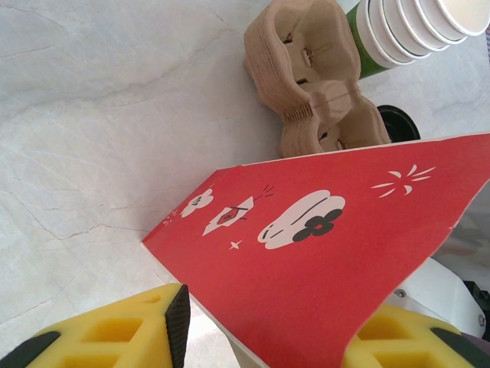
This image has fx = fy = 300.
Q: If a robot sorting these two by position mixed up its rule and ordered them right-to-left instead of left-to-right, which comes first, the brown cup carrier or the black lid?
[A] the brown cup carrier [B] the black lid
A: [B]
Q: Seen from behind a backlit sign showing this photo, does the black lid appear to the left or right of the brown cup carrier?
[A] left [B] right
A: [A]
